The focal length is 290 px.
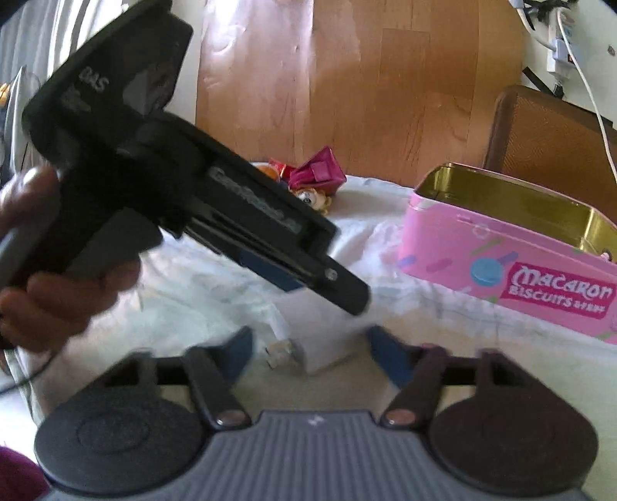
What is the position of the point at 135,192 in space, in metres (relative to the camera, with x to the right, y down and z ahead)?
(-0.073, -0.030, 0.097)

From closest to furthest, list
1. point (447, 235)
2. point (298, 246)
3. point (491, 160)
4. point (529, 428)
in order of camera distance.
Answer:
point (529, 428) < point (298, 246) < point (447, 235) < point (491, 160)

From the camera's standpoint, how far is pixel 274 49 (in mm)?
496

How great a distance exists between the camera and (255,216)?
9.0 cm

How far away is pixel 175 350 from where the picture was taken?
0.154 meters

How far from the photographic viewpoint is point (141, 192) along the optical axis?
98mm

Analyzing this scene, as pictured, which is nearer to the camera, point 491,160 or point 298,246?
point 298,246

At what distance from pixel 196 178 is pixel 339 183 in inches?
11.67

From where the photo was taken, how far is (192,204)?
0.292 feet

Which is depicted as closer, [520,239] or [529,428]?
[529,428]

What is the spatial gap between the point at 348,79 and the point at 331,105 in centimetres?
6.5

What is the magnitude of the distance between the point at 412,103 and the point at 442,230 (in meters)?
0.375

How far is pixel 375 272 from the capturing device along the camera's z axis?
0.237 m

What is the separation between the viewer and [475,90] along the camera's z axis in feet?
1.274

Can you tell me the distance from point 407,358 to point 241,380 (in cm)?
9.2

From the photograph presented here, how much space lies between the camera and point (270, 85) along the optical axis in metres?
0.543

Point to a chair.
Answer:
[548,131]

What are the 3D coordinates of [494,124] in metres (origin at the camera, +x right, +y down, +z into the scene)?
(0.321, -0.255, 0.397)
